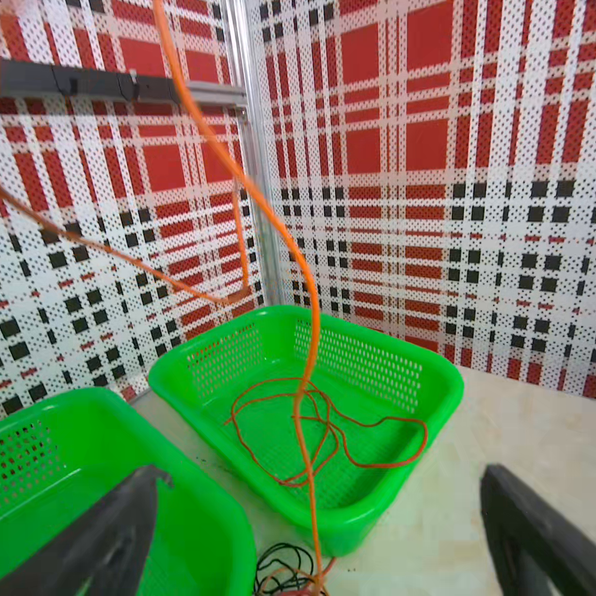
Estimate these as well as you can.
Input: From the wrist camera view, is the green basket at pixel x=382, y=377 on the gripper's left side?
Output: no
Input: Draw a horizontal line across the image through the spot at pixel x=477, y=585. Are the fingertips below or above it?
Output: above
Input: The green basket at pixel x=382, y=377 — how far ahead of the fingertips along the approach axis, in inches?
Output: 12.6 in
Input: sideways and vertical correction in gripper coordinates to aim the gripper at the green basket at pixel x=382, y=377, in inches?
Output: right 3.8 in, then down 9.1 in
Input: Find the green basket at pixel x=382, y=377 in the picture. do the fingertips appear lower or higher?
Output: lower
